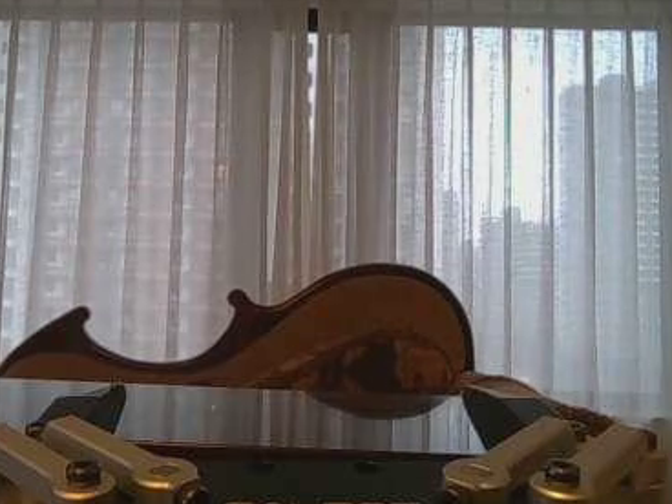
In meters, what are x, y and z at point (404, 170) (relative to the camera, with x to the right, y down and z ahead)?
(0.294, -0.360, 3.184)

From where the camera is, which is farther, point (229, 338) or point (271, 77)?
point (271, 77)

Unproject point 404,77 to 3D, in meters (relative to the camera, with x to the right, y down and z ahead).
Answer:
(0.299, -0.780, 3.210)

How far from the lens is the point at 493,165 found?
3.199 m

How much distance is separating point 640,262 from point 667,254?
119mm

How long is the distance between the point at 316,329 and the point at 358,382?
304 millimetres

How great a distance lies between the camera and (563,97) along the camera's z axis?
127.04 inches

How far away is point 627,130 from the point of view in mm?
3230

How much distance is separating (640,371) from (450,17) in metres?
1.739

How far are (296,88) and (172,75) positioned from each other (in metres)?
0.556

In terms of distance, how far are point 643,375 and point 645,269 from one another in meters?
0.449

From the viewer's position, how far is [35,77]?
3.066m

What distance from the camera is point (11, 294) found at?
3.009m

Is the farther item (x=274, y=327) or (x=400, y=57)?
(x=400, y=57)

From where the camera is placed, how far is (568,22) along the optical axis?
10.662ft

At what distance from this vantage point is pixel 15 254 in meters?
3.020

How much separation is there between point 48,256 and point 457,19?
6.897ft

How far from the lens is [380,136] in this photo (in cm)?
319.1

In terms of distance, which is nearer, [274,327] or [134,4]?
[274,327]

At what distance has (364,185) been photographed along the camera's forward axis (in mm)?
3174

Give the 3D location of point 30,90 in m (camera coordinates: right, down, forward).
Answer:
(-1.372, -0.728, 3.061)
